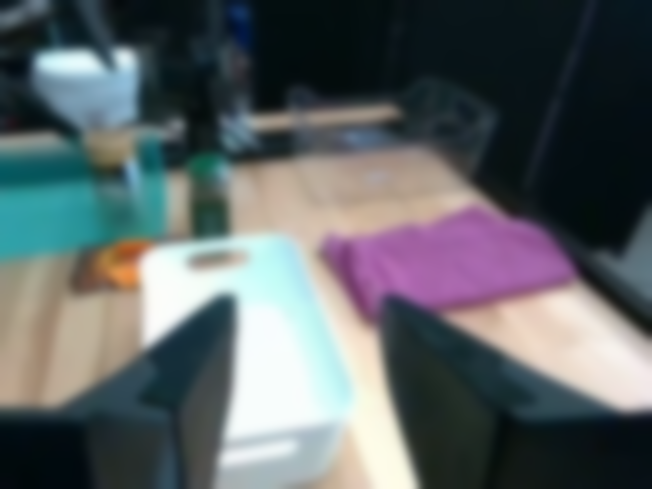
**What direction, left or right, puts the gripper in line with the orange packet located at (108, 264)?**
left

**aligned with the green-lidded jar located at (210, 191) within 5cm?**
no

